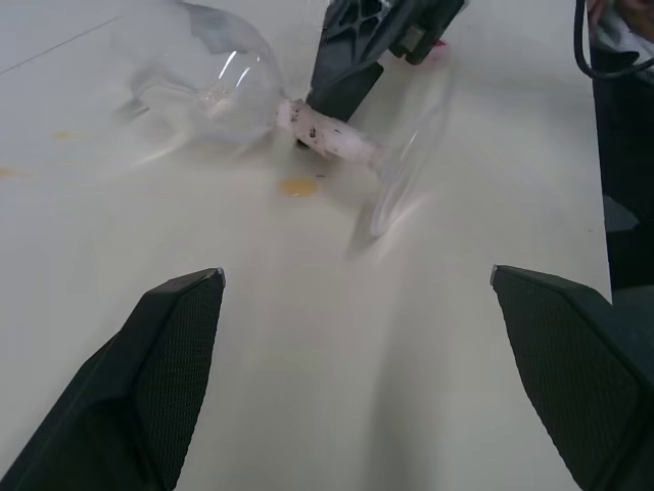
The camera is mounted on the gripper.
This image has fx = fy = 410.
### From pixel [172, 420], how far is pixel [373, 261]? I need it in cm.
13.3 centimetres.

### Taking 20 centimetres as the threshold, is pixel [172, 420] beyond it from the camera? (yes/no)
No.

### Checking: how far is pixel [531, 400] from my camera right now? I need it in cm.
8.9 centimetres.

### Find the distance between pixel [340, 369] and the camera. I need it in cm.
15.2 centimetres.

